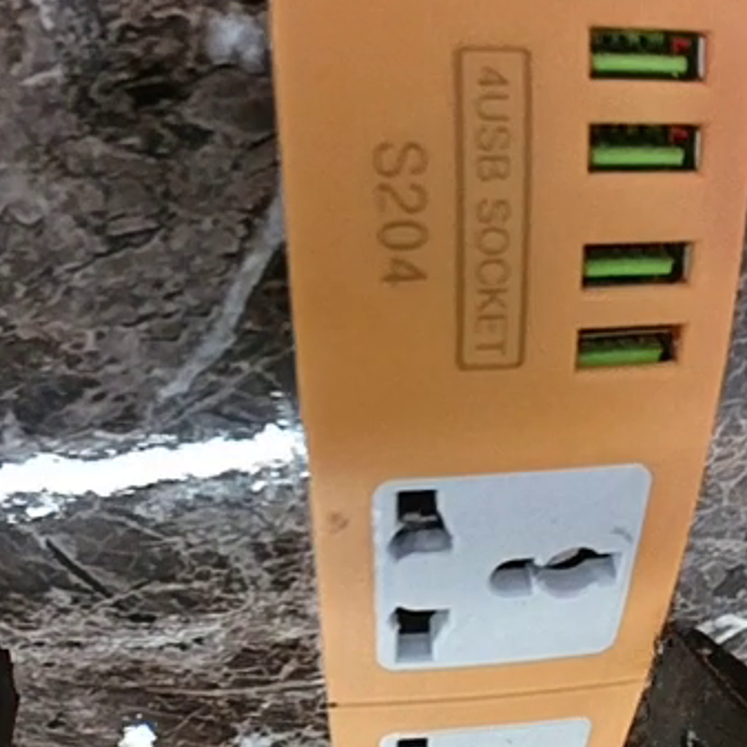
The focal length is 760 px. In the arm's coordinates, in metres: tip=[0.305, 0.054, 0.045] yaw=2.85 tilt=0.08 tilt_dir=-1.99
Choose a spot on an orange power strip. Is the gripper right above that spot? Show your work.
Orange power strip: at (517, 83)
Going straight down, the gripper lands at: (334, 662)
Error right in the picture: about 0.017 m
Error up in the picture: about 0.076 m
Picture right, in the arm's axes = (cos(yaw), sin(yaw)) = (cos(2.85), sin(2.85)) = (-0.958, 0.287)
Picture up, in the arm's axes = (-sin(yaw), cos(yaw)) = (-0.287, -0.958)
Move = error right * picture right + error up * picture up = 0.017 * (-0.958, 0.287) + 0.076 * (-0.287, -0.958) = (-0.038, -0.068) m
New position = tip + move = (0.305, 0.054) + (-0.038, -0.068) = (0.267, -0.014) m
Length of the move = sqrt((-0.038)^2 + (-0.068)^2) = 0.078 m
Lined up (within 0.02 m)? 0.078 >= 0.02, so no
